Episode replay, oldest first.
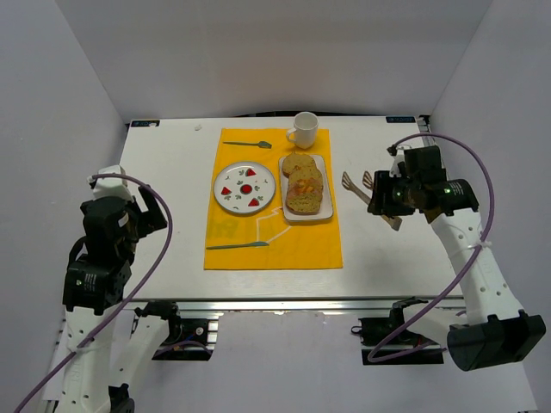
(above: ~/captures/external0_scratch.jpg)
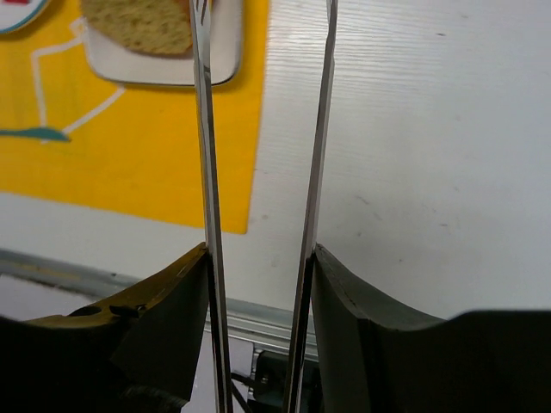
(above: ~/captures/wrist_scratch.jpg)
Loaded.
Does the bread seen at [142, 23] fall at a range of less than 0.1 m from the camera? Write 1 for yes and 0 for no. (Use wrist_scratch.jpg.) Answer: 0
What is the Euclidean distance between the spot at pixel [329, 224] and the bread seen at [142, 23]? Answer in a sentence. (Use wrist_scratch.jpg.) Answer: They're about 0.254 m apart.
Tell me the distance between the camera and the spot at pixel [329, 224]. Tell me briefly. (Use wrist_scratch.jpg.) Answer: Roughly 0.353 m.
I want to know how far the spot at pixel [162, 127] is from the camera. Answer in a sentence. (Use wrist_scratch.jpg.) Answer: That's 0.358 m.
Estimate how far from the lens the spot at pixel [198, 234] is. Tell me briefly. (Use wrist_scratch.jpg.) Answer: Approximately 0.386 m.
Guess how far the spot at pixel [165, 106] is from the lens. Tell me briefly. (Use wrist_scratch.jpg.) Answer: Roughly 0.350 m from the viewpoint.
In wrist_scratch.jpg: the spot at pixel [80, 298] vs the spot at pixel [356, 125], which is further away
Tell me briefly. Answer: Farther: the spot at pixel [80, 298]
